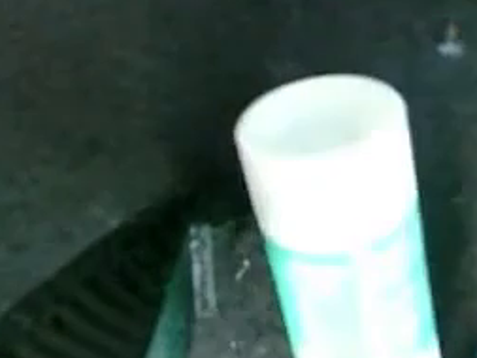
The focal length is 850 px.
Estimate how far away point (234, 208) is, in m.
0.118
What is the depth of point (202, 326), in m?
0.129
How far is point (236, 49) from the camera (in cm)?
10.6
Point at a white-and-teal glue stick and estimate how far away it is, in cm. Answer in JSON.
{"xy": [325, 140], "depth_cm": 9.1}
